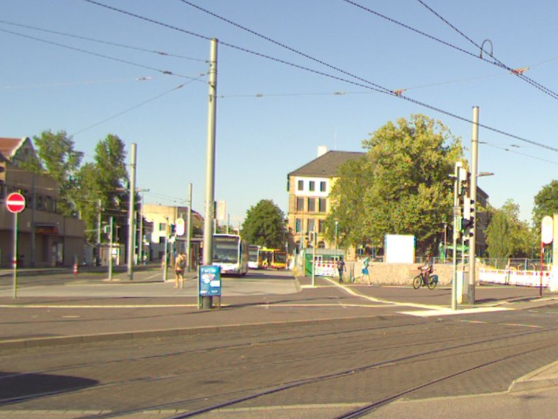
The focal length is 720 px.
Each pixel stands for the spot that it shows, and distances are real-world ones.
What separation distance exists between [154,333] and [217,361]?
3818 mm

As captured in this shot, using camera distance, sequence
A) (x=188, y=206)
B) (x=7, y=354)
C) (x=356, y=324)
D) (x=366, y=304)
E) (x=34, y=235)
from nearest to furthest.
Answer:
(x=7, y=354)
(x=356, y=324)
(x=366, y=304)
(x=188, y=206)
(x=34, y=235)

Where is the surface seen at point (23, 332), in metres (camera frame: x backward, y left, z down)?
(-13.93, 4.42, 2.14)

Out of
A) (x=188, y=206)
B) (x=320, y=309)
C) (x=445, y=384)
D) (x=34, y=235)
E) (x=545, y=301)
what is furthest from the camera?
(x=34, y=235)

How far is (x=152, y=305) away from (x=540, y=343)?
487 inches

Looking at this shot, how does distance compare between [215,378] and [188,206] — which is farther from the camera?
[188,206]

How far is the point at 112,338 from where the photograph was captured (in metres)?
13.6

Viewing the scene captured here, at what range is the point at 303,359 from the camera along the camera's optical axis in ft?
36.2

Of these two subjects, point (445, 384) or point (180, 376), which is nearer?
point (445, 384)

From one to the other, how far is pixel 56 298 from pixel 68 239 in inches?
2150

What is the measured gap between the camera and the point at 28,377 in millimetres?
9462

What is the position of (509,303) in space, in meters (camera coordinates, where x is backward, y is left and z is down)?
(-24.45, -8.09, 3.18)

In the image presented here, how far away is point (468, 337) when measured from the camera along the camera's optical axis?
1438cm

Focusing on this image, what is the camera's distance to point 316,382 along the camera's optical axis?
912cm

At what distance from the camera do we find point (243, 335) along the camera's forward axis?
565 inches

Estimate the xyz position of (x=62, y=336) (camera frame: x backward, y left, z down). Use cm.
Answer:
(-1344, 365, 214)

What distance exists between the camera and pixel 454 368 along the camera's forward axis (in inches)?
395

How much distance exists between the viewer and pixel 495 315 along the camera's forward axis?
19.7m

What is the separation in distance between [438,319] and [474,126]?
1120 cm

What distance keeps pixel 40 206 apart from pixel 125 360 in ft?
194

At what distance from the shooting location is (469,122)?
2710cm

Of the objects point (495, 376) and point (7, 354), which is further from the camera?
point (7, 354)

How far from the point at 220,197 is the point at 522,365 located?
44.0 feet
